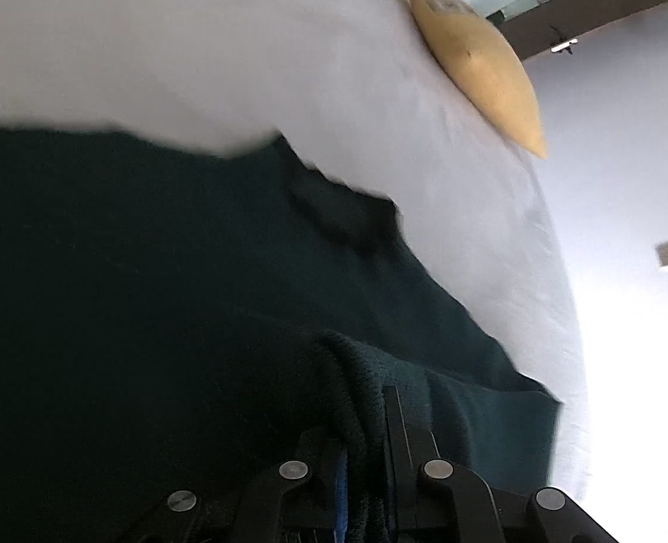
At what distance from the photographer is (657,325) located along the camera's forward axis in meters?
1.010

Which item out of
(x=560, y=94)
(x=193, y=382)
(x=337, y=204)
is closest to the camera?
(x=193, y=382)

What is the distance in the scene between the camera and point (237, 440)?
131 mm

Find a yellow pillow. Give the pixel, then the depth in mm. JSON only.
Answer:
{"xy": [476, 59], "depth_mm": 522}

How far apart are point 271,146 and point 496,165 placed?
54.2 centimetres

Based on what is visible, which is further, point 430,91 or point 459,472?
point 430,91

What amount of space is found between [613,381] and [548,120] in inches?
54.90

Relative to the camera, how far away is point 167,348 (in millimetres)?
129

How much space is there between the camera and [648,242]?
3.626 feet

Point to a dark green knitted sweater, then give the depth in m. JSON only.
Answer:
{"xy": [110, 307], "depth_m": 0.117}

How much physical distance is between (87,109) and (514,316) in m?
0.482

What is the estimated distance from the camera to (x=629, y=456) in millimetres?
955

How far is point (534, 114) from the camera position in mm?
678

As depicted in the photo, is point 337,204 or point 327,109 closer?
point 337,204

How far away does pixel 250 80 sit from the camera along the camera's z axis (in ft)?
0.759

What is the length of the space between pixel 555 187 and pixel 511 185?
1165 mm

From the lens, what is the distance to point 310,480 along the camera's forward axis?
0.234ft

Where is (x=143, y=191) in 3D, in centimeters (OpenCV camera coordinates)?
(-8.4, -3.6, 14.1)

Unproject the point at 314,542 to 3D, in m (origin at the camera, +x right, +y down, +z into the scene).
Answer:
(-0.005, 0.056, 0.060)

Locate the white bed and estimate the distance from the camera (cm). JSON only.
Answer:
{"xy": [198, 41], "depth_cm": 20.8}
